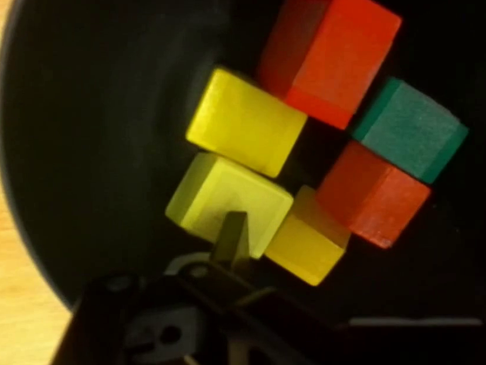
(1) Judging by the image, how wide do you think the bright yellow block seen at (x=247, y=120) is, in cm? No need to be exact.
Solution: 4 centimetres.
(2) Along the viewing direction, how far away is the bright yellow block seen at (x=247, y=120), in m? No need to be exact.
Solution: 0.15 metres.
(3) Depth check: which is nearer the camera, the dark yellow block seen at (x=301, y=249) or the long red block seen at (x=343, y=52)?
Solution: The long red block.
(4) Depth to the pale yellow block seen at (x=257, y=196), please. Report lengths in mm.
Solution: 153 millimetres.
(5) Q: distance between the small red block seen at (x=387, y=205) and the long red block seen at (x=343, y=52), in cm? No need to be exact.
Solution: 5 centimetres.
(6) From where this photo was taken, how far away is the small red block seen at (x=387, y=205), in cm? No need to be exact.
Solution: 15 centimetres.
